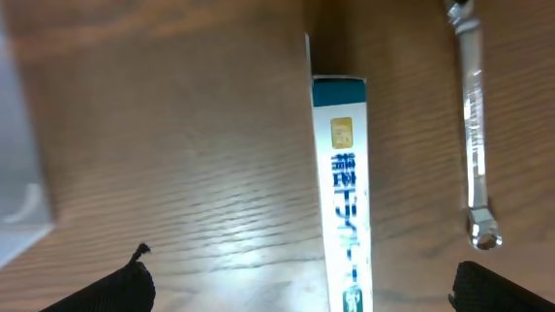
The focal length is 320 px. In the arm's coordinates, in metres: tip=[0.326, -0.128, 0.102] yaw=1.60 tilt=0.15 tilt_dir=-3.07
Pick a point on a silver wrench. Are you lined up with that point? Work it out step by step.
Silver wrench: at (475, 127)
Going straight down, the gripper lands at: (302, 177)
Error right in the image ~ 0.103 m
Error up in the image ~ 0.036 m
Image right, in the arm's axes = (cos(yaw), sin(yaw)) = (cos(1.60), sin(1.60)) = (-0.029, 1.000)
Image up, in the arm's axes = (-sin(yaw), cos(yaw)) = (-1.000, -0.029)
Move = error right * image right + error up * image up = 0.103 * (-0.029, 1.000) + 0.036 * (-1.000, -0.029) = (-0.039, 0.102) m
Target = tip + move = (0.326, -0.128) + (-0.039, 0.102) = (0.287, -0.026) m
Distance to move = sqrt((-0.039)**2 + 0.102**2) = 0.109 m
Lined up (within 0.02 m)? 0.109 >= 0.02, so no
